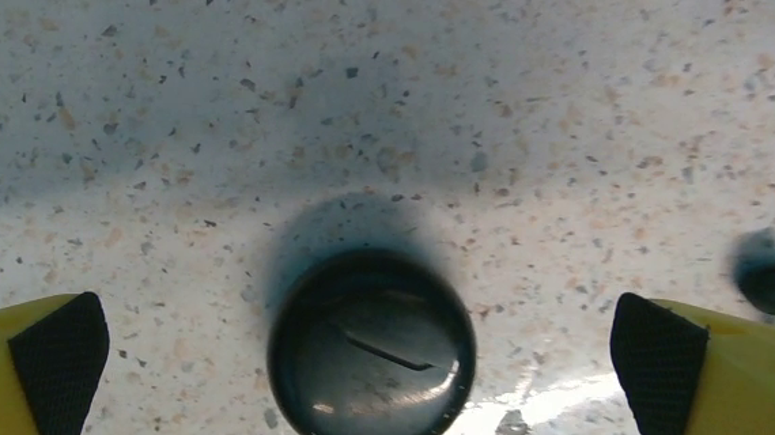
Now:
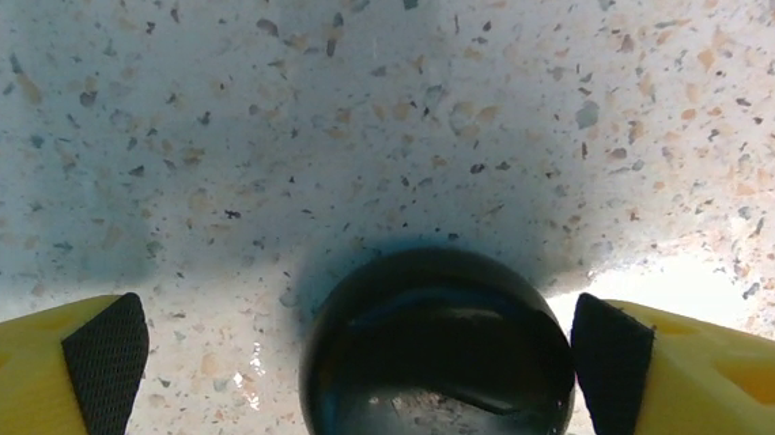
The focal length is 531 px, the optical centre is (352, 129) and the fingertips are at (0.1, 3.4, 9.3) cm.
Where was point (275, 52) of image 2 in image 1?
[252, 102]
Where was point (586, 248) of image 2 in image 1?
[479, 265]
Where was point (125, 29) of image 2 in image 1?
[144, 79]
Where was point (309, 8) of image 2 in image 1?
[279, 73]
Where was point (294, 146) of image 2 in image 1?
[261, 173]
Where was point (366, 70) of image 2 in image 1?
[318, 119]
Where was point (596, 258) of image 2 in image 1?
[487, 274]
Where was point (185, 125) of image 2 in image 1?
[181, 152]
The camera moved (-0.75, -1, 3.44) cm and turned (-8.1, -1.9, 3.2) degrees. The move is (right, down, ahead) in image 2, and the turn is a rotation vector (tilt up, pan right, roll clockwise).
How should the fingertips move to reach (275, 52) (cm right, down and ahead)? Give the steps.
In image 1: (252, 102)
Lens distortion: small
Without the rotation = (252, 102) rotated by (8.1, 1.9, -3.2) degrees = (265, 31)
Disparity in y = 31 - 52 = -21 px
Pixels from centre = 31 - 129 = -98 px
Depth = (focal length × move down - pixels from centre × move ahead) / disparity = (531 × (-1) - (-98) × 3.44) / (-21) = (-531 - (-337.12)) / (-21) = -193.88 / (-21) = 9.2 cm
Right of the camera = (x - centre x) × depth / focal length = (275 - 352) × 9.2 / 531 = -1.3 cm
Down from the camera = (y - centre y) × depth / focal length = (52 - 129) × 9.2 / 531 = -1.3 cm
Offset = (right, down, depth) - fingertips = (-1.3, -1.3, 9.2) - (0.1, 3.4, 9.3) = (-1.4, -4.7, -0.1) cm
Between the fingers? no
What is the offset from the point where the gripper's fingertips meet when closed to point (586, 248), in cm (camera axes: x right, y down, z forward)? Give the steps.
In image 1: (479, 265)
Lens distortion: small
Without the rotation = (479, 265) rotated by (8.1, 1.9, -3.2) degrees = (500, 181)
Disparity in x = 500 - 586 = -86 px
Pixels from centre = 500 - 352 = 148 px
Depth = (focal length × move right - pixels from centre × move ahead) / disparity = (531 × (-0.75) - 148 × 3.44) / (-86) = (-398.25 - 509.12) / (-86) = -907.37 / (-86) = 10.6 cm
Right of the camera = (x - centre x) × depth / focal length = (586 - 352) × 10.6 / 531 = 4.7 cm
Down from the camera = (y - centre y) × depth / focal length = (248 - 129) × 10.6 / 531 = 2.4 cm
Offset = (right, down, depth) - fingertips = (4.7, 2.4, 10.6) - (0.1, 3.4, 9.3) = (4.6, -1.0, 1.3) cm
Between the fingers? no
